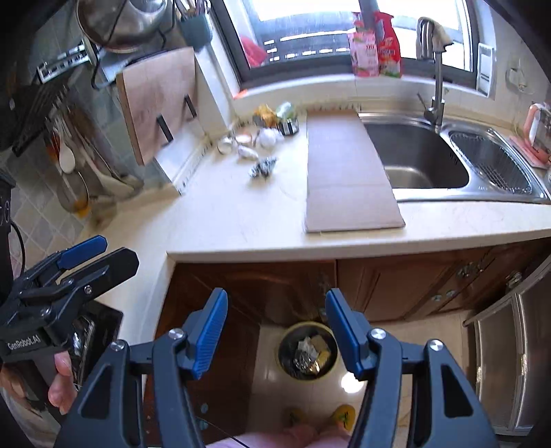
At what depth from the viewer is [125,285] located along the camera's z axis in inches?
15.23

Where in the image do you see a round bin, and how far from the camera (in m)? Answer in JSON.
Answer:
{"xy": [281, 348], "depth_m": 0.730}

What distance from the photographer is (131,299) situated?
0.359 meters

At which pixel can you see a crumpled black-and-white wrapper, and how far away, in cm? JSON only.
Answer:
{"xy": [263, 168], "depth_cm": 44.1}

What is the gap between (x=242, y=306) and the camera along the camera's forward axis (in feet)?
2.356

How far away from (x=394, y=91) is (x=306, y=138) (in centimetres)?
40.1

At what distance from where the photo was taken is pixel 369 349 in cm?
7.0

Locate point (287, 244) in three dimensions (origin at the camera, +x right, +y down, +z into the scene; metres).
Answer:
(0.018, 0.014, 0.341)

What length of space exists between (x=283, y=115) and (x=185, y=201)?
1.255 feet

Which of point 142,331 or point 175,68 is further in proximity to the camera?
point 175,68

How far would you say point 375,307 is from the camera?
61.3cm

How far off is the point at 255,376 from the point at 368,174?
966 millimetres

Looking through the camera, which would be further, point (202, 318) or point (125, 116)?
point (125, 116)

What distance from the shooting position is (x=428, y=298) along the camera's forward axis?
525 millimetres

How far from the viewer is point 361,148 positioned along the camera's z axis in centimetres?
43.7

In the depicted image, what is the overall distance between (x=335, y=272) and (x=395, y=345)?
0.336m

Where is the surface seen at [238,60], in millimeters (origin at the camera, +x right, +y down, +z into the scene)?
(-149, -695, 615)

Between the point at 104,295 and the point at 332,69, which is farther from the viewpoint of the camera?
the point at 332,69

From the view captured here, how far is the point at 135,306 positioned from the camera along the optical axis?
0.347 meters
